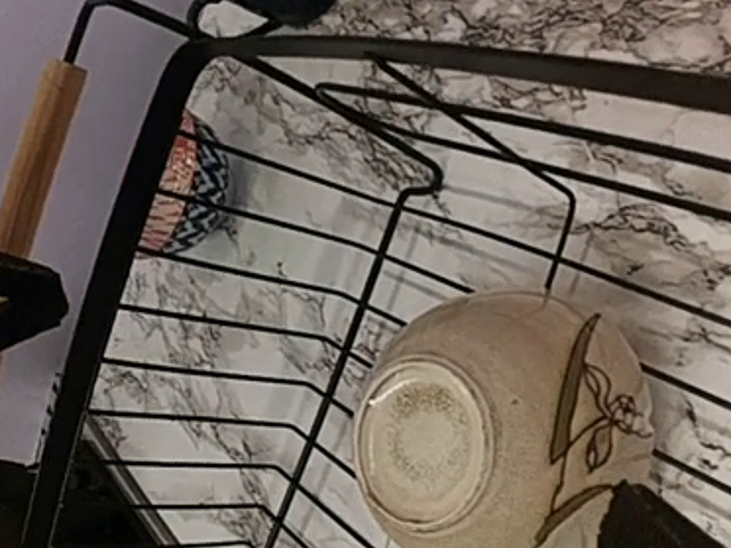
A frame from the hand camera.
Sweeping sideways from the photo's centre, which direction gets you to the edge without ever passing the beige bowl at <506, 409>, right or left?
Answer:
Left.
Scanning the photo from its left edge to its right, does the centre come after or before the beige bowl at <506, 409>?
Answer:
Before.
